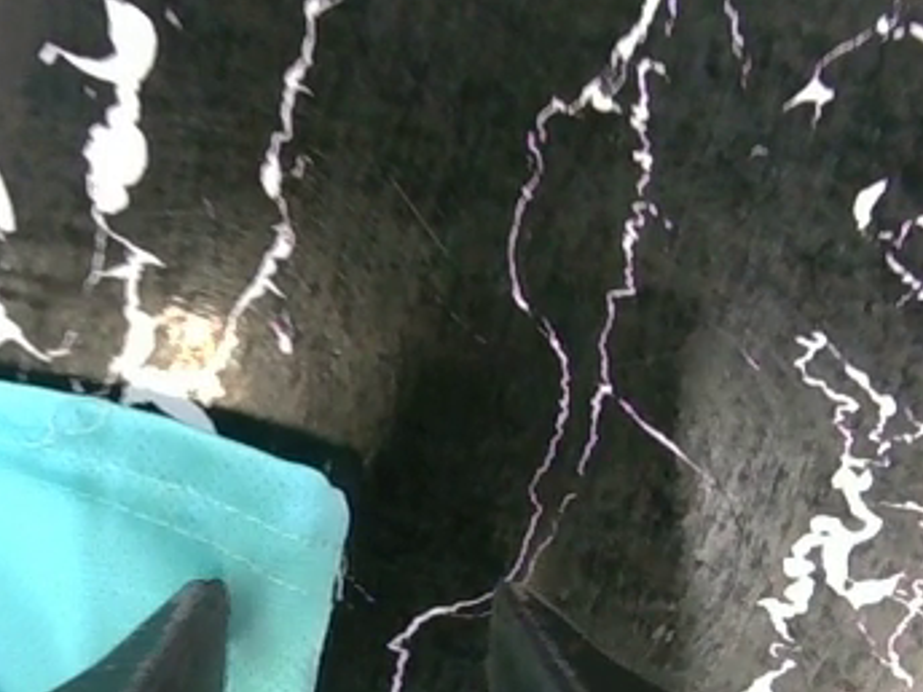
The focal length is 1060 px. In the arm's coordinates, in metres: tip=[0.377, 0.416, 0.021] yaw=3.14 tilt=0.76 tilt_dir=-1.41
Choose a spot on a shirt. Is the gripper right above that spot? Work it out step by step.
Shirt: at (224, 527)
Spot straight below the gripper: (361, 596)
Gap right in the picture: about -0.018 m
Gap up in the picture: about 0.012 m
Picture right, in the arm's axes = (cos(yaw), sin(yaw)) = (cos(3.14), sin(3.14)) = (-1.000, 0.002)
Picture up, in the arm's axes = (-sin(yaw), cos(yaw)) = (-0.002, -1.000)
Move = gap right * picture right + gap up * picture up = -0.018 * (-1.000, 0.002) + 0.012 * (-0.002, -1.000) = (0.018, -0.012) m
Target = tip + move = (0.377, 0.416) + (0.018, -0.012) = (0.395, 0.404) m
Distance to move = sqrt(0.018^2 + (-0.012)^2) = 0.022 m
Lined up (within 0.02 m)? 0.022 >= 0.02, so no
